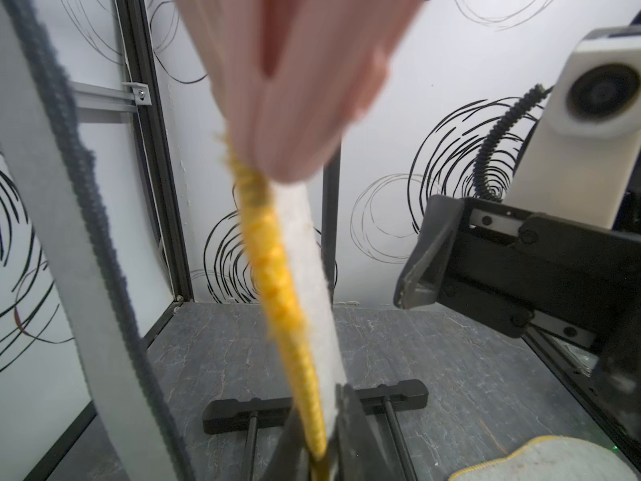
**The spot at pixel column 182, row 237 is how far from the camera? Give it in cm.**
60.6cm.

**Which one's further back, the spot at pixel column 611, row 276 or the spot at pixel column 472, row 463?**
The spot at pixel column 472, row 463.

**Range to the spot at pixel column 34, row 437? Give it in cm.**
33.8cm.

